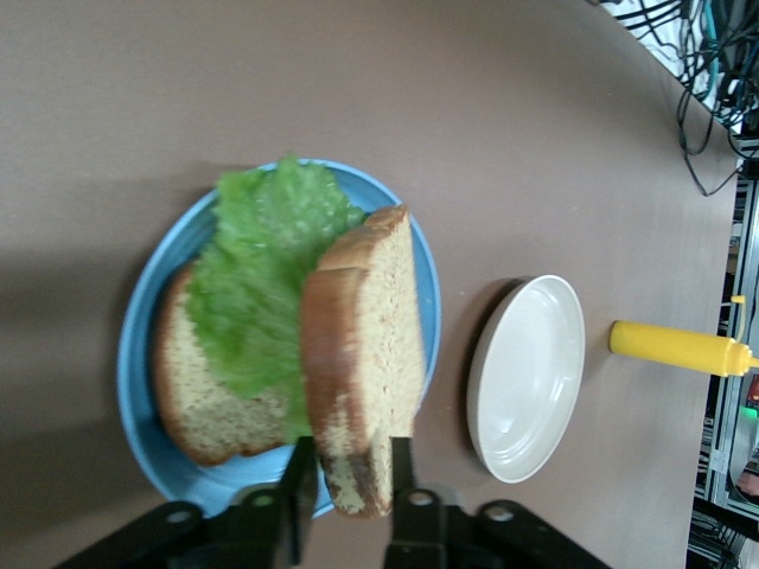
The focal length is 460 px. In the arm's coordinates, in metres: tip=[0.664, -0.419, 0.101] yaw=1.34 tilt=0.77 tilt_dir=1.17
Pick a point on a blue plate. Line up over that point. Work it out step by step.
Blue plate: at (209, 486)
Going straight down, the gripper lands at: (245, 396)
Offset right in the image ≈ -0.016 m
Offset up in the image ≈ -0.051 m
Image right, in the arm's axes = (cos(yaw), sin(yaw)) = (cos(1.34), sin(1.34)) = (0.229, 0.973)
Image up, in the arm's axes = (-sin(yaw), cos(yaw)) = (-0.973, 0.229)
Move = offset right · image right + offset up · image up = -0.016 · (0.229, 0.973) + (-0.051) · (-0.973, 0.229) = (0.046, -0.027) m
Target = tip + move = (0.664, -0.419) + (0.046, -0.027) = (0.710, -0.446) m
Distance to move = √(0.046² + (-0.027)²) = 0.053 m
Already lined up (within 0.02 m)? 0.053 ≥ 0.02, so no
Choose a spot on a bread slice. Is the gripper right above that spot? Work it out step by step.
Bread slice: at (215, 426)
Going straight down, the gripper lands at: (245, 396)
Offset right in the image ≈ -0.013 m
Offset up in the image ≈ -0.014 m
Image right, in the arm's axes = (cos(yaw), sin(yaw)) = (cos(1.34), sin(1.34)) = (0.229, 0.973)
Image up, in the arm's axes = (-sin(yaw), cos(yaw)) = (-0.973, 0.229)
Move = offset right · image right + offset up · image up = -0.013 · (0.229, 0.973) + (-0.014) · (-0.973, 0.229) = (0.011, -0.016) m
Target = tip + move = (0.664, -0.419) + (0.011, -0.016) = (0.675, -0.435) m
Distance to move = √(0.011² + (-0.016)²) = 0.019 m
Lined up (within 0.02 m)? 0.019 < 0.02, so yes
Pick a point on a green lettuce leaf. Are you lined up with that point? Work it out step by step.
Green lettuce leaf: at (280, 216)
Going straight down, the gripper lands at: (245, 396)
Offset right in the image ≈ 0.015 m
Offset up in the image ≈ 0.086 m
Image right, in the arm's axes = (cos(yaw), sin(yaw)) = (cos(1.34), sin(1.34)) = (0.229, 0.973)
Image up, in the arm's axes = (-sin(yaw), cos(yaw)) = (-0.973, 0.229)
Move = offset right · image right + offset up · image up = 0.015 · (0.229, 0.973) + 0.086 · (-0.973, 0.229) = (-0.080, 0.034) m
Target = tip + move = (0.664, -0.419) + (-0.080, 0.034) = (0.584, -0.385) m
Distance to move = √((-0.080)² + 0.034²) = 0.087 m
Lined up (within 0.02 m)? 0.087 ≥ 0.02, so no
